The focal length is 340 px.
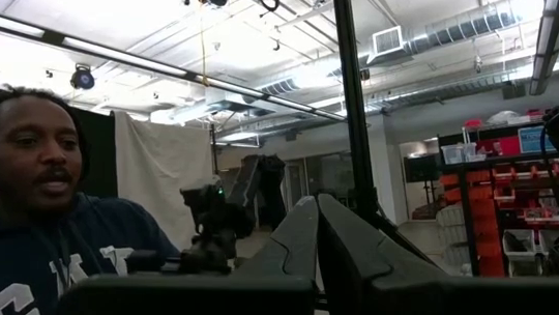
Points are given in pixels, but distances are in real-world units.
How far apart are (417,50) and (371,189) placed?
3.341m

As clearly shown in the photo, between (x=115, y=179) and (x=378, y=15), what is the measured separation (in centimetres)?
294.9

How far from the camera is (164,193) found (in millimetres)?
2672

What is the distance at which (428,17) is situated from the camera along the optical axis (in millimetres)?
3582

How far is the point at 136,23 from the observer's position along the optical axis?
320.9cm

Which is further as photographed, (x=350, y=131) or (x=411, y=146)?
(x=411, y=146)

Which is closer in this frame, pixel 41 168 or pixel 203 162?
pixel 41 168

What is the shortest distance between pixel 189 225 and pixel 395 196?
121.73 inches

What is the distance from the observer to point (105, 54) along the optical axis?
3.029 metres

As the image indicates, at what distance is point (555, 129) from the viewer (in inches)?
20.48

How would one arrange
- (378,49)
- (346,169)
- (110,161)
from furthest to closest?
(346,169) → (378,49) → (110,161)

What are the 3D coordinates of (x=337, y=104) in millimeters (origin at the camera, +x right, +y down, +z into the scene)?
(862, -785, 4955)

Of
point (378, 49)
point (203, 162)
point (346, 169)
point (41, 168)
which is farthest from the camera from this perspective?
point (346, 169)

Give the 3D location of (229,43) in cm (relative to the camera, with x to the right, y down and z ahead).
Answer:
(-55.1, -125.7, 368.3)

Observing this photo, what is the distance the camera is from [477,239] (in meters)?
2.692

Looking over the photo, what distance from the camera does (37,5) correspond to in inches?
111.72

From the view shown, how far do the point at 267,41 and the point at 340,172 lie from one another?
81.04 inches

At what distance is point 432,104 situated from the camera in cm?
488.2

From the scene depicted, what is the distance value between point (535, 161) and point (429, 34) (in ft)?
6.341

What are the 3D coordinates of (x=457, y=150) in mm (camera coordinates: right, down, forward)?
(1515, -57, 2857)

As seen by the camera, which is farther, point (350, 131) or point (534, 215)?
point (534, 215)

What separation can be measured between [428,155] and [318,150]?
5.060ft

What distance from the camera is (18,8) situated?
284.1 cm
